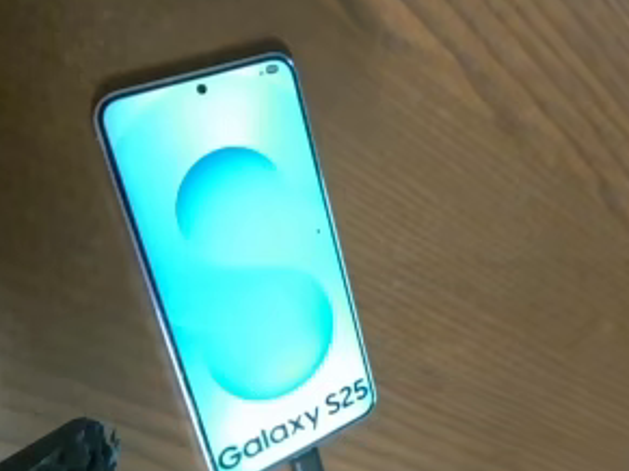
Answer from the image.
Which one is deeper in the image, the spot at pixel 506,204 or the spot at pixel 42,91? -> spot at pixel 506,204
How far into the scene is the spot at pixel 407,141, counting from the camera, in cm? Number only. -> 28.2
Estimate depth: the spot at pixel 48,83. Measure in cm. Number only. -> 21.7
how far apart the spot at pixel 506,204 and the spot at pixel 42,91
Measure in cm. Number only. -> 19.6
What depth would a depth sensor at the camera report for the spot at pixel 150,392, in cm? Number only. -> 24.6
distance from the spot at pixel 150,392 to the spot at pixel 48,83, in cm? Number only. -> 10.6
Please tell me the depth of the spot at pixel 472,359 as seen from the camera. Measure in cm. Number only. -> 31.7
